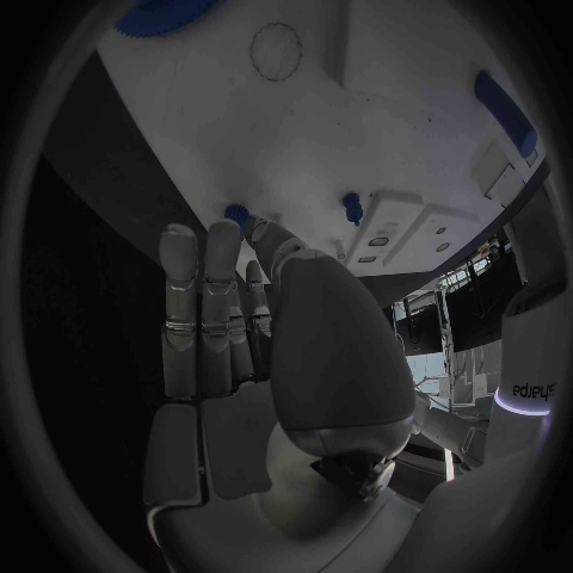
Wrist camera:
* **the spot at pixel (379, 210) camera range:** 4.7 inches
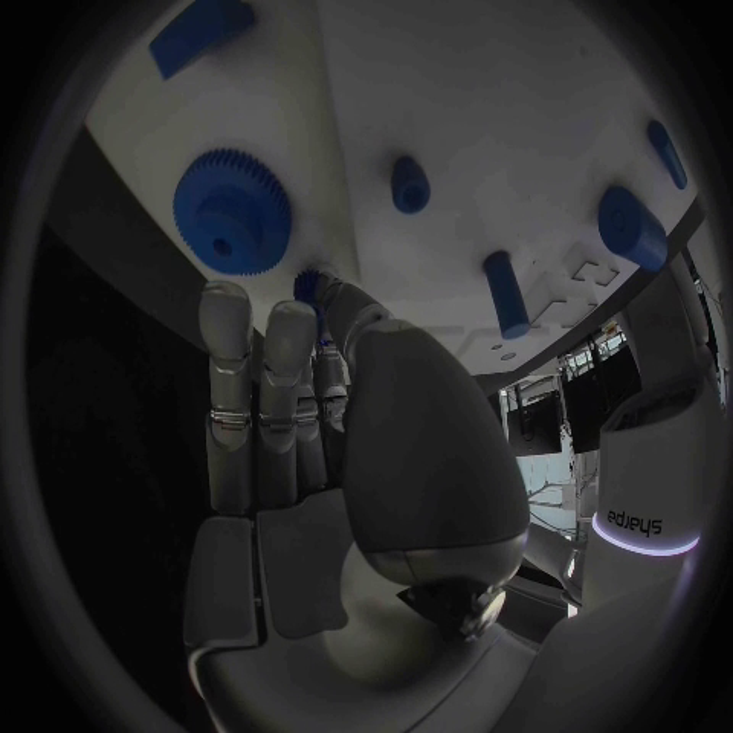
* **the spot at pixel (269, 219) camera range:** 3.1 inches
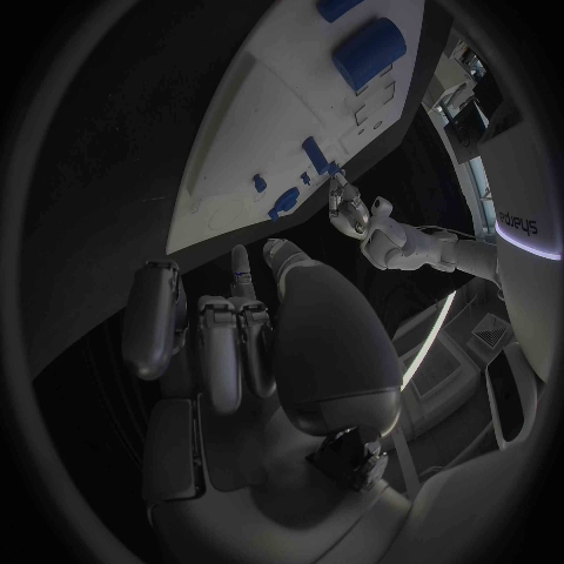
* **the spot at pixel (267, 206) camera range:** 12.1 inches
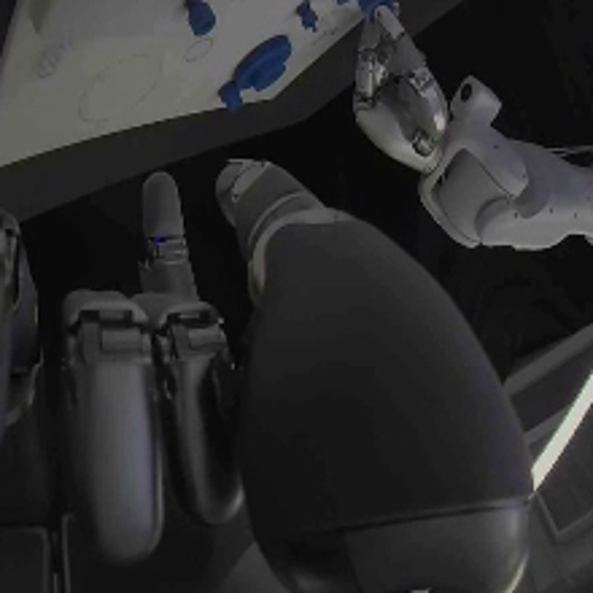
* **the spot at pixel (55, 57) camera range:** 5.3 inches
